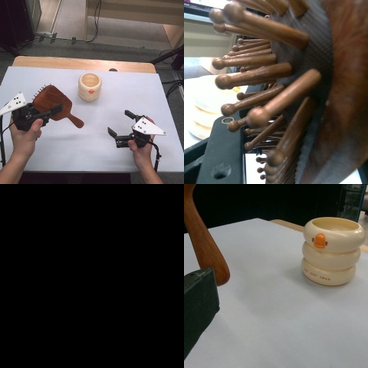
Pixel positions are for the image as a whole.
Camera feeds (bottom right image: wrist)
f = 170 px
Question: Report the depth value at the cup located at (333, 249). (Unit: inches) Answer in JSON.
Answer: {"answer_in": 10.1}

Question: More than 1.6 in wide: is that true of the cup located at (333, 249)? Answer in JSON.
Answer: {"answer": true}

